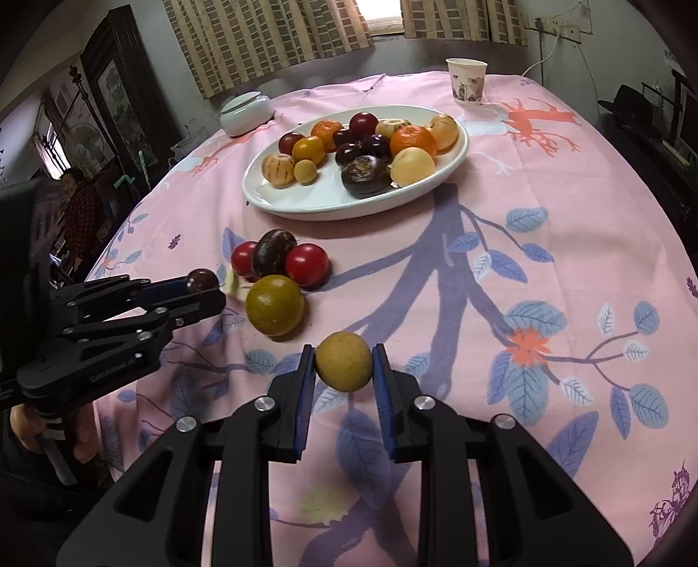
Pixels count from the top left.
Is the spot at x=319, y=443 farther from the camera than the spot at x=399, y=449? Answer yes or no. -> yes
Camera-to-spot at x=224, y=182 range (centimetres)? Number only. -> 36.5
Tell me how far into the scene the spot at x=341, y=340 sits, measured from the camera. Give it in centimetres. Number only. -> 11.3
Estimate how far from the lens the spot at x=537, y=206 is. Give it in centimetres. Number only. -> 17.6
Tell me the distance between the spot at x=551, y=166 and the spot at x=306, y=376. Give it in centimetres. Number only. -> 30.1
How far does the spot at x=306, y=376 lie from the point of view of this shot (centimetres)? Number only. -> 9.7
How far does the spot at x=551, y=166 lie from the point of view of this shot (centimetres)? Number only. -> 20.1
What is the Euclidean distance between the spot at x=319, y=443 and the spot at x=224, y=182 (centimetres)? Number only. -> 38.4
